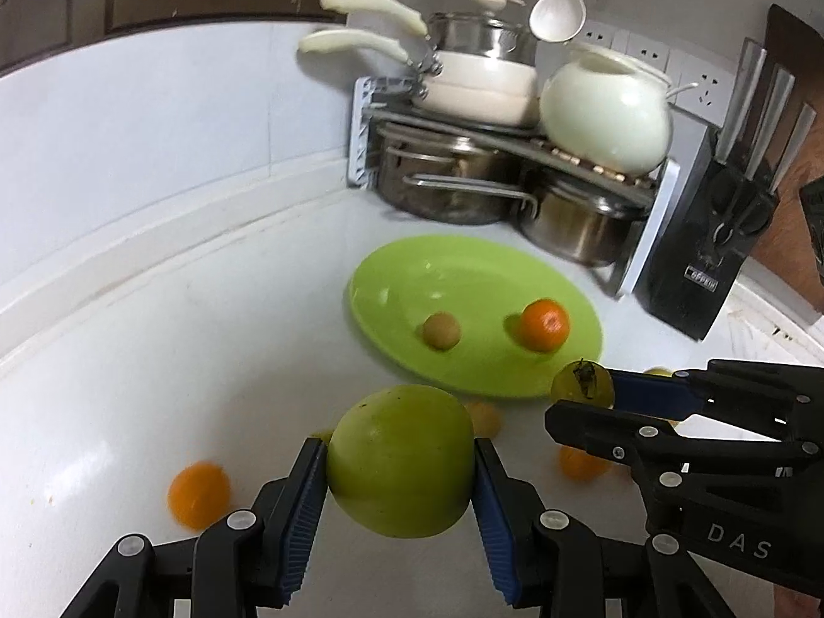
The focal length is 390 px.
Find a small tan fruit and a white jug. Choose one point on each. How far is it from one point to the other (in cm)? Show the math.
Small tan fruit: at (441, 330), depth ≈ 27.5 cm
White jug: at (606, 109), depth ≈ 28.1 cm
Difference across the image ≈ 27.6 cm
Depth difference = 28.1 - 27.5 = 0.6 cm
Distance = √(difference across the image² + depth difference²) = √(27.6² + 0.6²) = 27.6 cm
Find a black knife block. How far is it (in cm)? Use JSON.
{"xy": [710, 248], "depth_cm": 30.2}
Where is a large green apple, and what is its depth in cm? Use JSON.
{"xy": [402, 459], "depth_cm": 9.9}
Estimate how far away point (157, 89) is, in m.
0.26
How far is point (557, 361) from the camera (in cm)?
28.2
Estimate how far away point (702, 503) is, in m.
0.07
